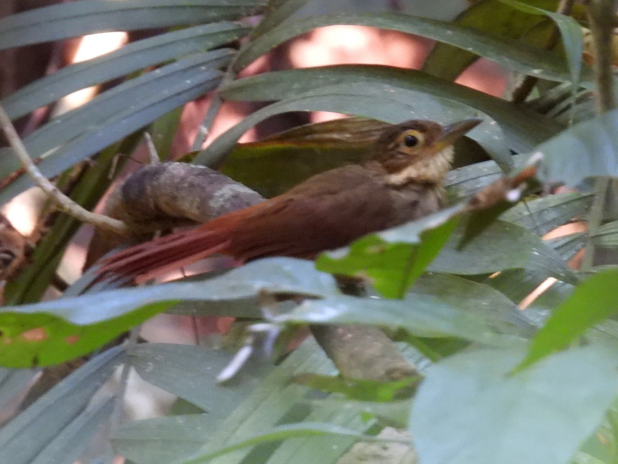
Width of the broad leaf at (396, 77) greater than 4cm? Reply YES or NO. NO
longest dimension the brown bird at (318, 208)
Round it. 18cm
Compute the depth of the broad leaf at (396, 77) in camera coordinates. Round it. 42cm
